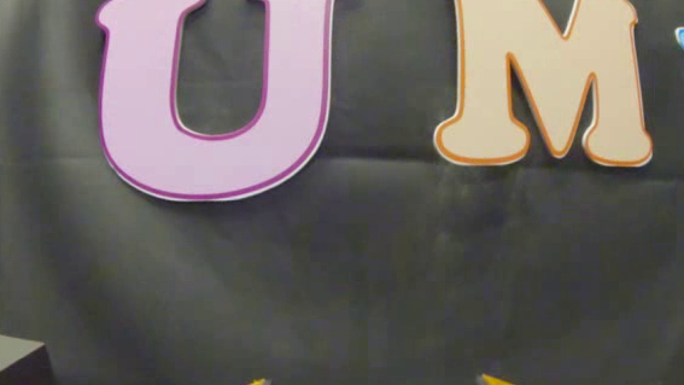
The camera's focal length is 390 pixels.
How far is the point at <524, 75> from me, looking through this camera in centimeters? Approximately 38.9 cm
How far is the point at <375, 226> from me, looking through this camera in centimeters? Approximately 38.9 cm
How far is the point at <182, 145> from me, looking through this camera in centimeters? Approximately 37.6 cm
How far is the point at <153, 274> from me, looking through this camera in centimeters? Approximately 38.0 cm
How far is the point at <573, 283> from me, looking through this camera in centimeters? Approximately 41.0 cm
How far is the point at <653, 59> from me, looking through this camera in centimeters? Approximately 42.7 cm
Work out how far the point at <369, 286> is from the camera's viewpoint. In centimeters, please. Approximately 39.1 cm
I'd like to know the distance between the point at <153, 274> and the point at <524, 75>. In centimeters, please. Approximately 47.1 cm
